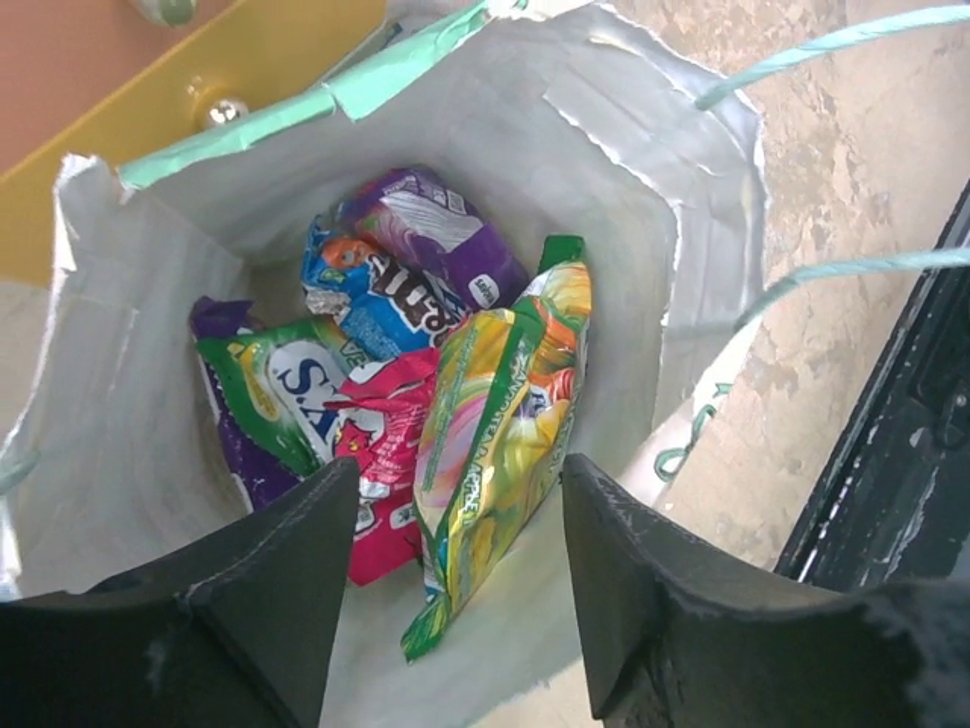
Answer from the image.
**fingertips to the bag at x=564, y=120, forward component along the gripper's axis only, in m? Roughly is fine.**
0.12 m

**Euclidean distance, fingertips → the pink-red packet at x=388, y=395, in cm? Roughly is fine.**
8 cm

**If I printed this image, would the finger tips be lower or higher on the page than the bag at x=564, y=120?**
Lower

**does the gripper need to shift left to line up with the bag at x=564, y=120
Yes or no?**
No

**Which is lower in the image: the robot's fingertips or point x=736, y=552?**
Point x=736, y=552

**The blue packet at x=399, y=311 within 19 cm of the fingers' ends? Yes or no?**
Yes

